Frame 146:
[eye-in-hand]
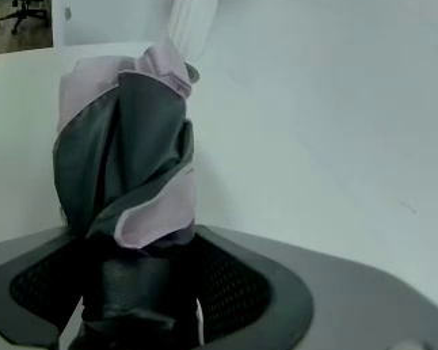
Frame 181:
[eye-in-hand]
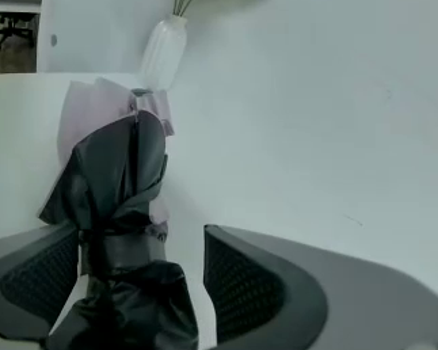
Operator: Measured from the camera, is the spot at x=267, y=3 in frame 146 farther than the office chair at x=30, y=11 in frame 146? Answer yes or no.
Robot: no
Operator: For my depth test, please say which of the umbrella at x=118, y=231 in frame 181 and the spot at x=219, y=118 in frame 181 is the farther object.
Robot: the spot at x=219, y=118 in frame 181
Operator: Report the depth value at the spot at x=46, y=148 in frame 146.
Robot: 0.115 m
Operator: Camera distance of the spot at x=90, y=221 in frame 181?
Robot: 0.094 m
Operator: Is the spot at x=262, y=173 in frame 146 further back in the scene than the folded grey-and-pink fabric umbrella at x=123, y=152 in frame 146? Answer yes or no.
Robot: yes
